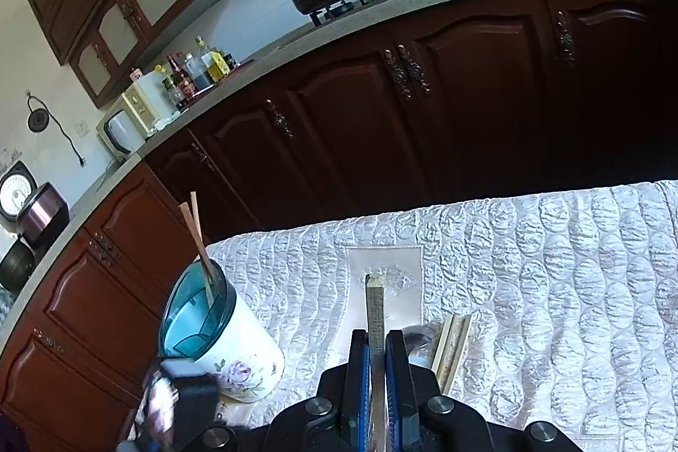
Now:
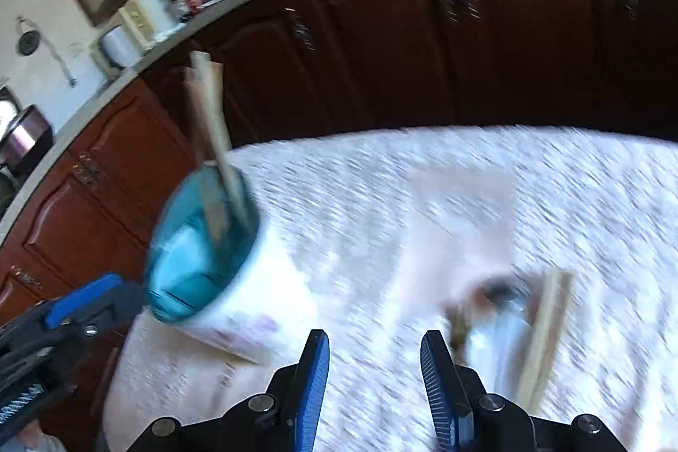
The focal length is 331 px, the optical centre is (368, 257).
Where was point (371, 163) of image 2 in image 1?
[319, 248]
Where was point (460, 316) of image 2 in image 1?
hidden
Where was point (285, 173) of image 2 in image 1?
[261, 258]
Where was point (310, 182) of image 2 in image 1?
[279, 265]
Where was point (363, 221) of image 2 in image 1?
[316, 293]
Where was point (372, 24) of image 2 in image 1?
[340, 110]
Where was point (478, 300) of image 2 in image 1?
hidden
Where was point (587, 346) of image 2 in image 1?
[479, 376]
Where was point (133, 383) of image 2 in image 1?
hidden
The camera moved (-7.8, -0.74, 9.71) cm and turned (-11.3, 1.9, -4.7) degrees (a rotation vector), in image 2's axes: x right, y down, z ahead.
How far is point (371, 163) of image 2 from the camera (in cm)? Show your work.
In image 1: (319, 248)
Lens distortion: small
With the camera's turn undone = (319, 248) rotated by (11.3, -1.9, 4.7) degrees = (310, 177)
Parallax in x = 310 − 371 = -61 px
Pixels from centre = 310 − 368 = -58 px
Depth = (focal length × move right − pixels from centre × move ahead) / parallax = (331 × (-7.8) − (-58) × 9.71) / (-61) = (-2581.8 − (-563.18)) / (-61) = -2018.62 / (-61) = 33.1 cm
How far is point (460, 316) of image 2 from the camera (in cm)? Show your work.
In image 1: hidden, so can't triangulate
Depth by eye ≈ 25.2 cm
